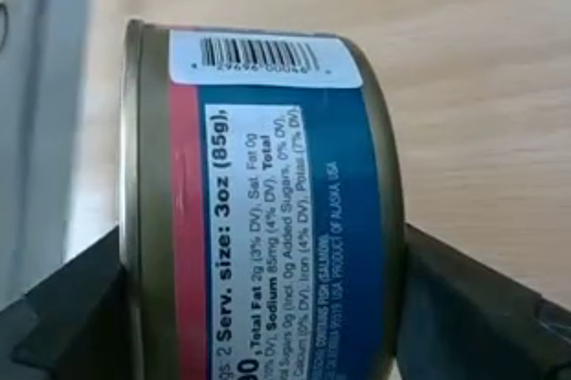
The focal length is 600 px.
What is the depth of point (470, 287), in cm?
7.7
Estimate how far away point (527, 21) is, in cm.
18.5
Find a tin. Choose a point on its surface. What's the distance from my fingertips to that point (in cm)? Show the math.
Where the fingertips would meet: pixel (264, 249), depth ~ 11.0 cm
Tin: pixel (261, 241), depth ~ 8.5 cm
Forward = object depth - fingertip depth = 8.5 - 11.0 = -2.5 cm
Right of the fingertips ~ -0.3 cm
Down from the fingertips ~ -0.5 cm
Straight-line distance = sqrt(forward**2 + right**2 + down**2) = sqrt((-2.5)**2 + (-0.3)**2 + (-0.5)**2) = 2.6 cm
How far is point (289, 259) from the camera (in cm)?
8.5
